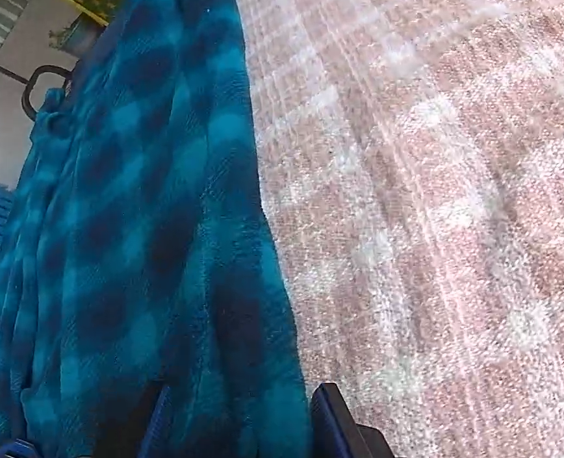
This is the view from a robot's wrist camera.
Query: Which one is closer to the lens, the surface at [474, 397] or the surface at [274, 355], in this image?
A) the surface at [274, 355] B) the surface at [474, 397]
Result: B)
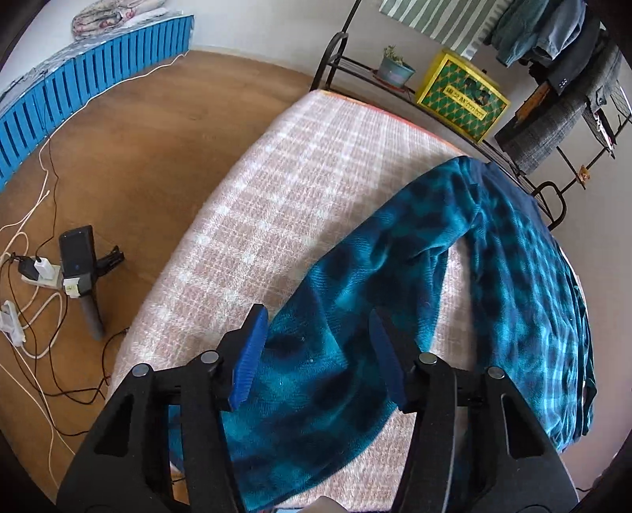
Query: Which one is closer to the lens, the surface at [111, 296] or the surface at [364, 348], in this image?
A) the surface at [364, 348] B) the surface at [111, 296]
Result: A)
